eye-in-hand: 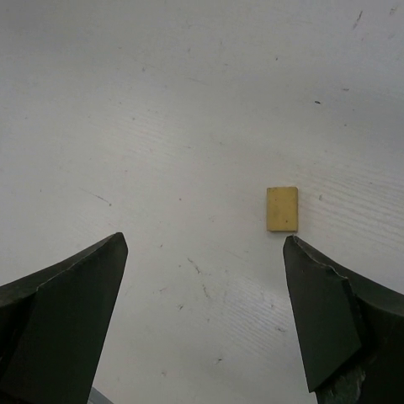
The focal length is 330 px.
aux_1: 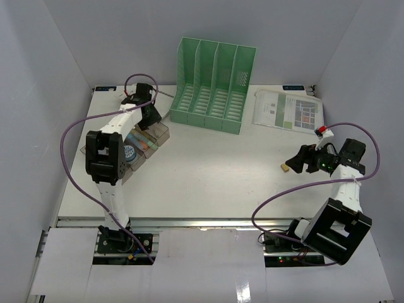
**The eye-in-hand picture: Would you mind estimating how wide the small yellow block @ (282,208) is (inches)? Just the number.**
0.9

